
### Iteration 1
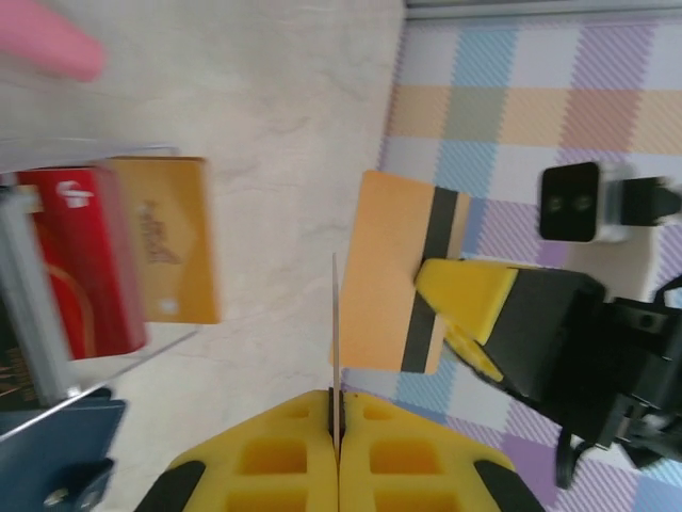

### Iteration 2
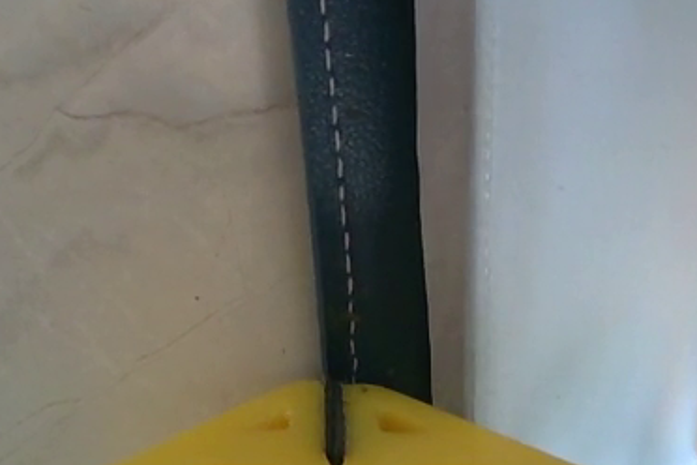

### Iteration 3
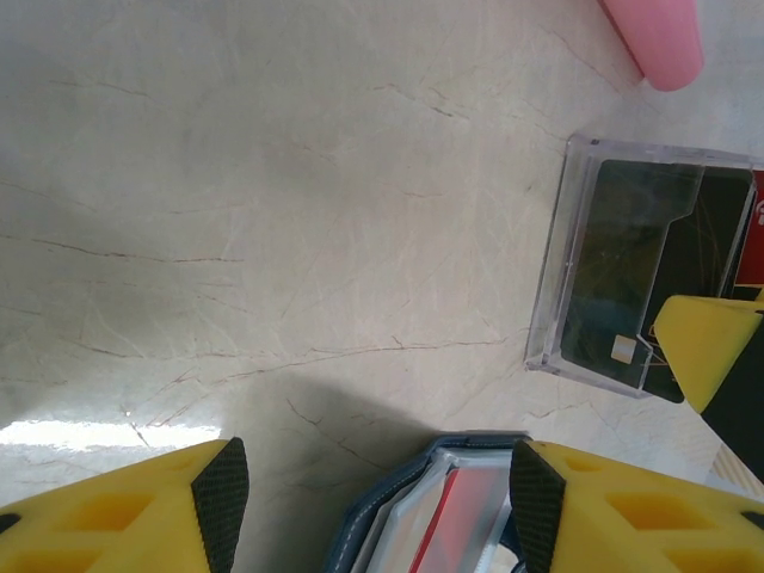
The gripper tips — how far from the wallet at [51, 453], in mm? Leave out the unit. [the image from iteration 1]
210

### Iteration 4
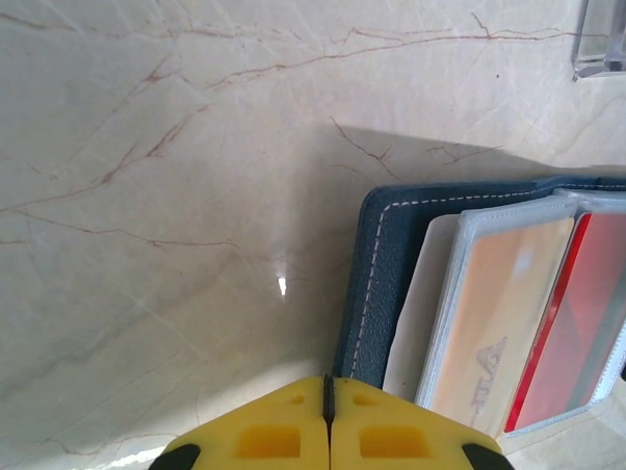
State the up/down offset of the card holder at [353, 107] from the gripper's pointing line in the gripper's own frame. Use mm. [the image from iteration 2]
39 up
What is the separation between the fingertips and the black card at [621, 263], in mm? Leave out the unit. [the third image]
154
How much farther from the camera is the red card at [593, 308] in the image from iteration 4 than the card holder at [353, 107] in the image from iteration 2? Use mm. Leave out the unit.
60
